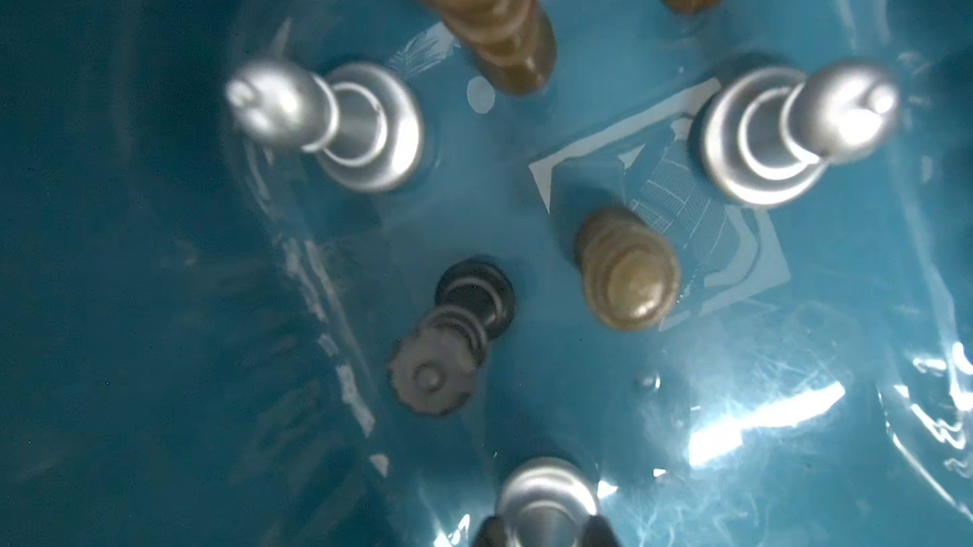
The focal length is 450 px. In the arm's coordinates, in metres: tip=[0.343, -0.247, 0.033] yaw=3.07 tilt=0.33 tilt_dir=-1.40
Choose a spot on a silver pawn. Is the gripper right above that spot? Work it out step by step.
Silver pawn: at (545, 500)
Spot straight below the gripper: (548, 543)
Error right in the picture: about 0.000 m
Error up in the picture: about 0.006 m
Picture right, in the arm's axes = (cos(yaw), sin(yaw)) = (cos(3.07), sin(3.07)) = (-0.997, 0.072)
Picture up, in the arm's axes = (-sin(yaw), cos(yaw)) = (-0.072, -0.997)
Move = error right * picture right + error up * picture up = 0.000 * (-0.997, 0.072) + 0.006 * (-0.072, -0.997) = (0.000, -0.006) m
Target = tip + move = (0.343, -0.247) + (0.000, -0.006) = (0.343, -0.253) m
Length of the move = sqrt(0.000^2 + (-0.006)^2) = 0.006 m
Lined up (within 0.02 m)? 0.006 < 0.02, so yes
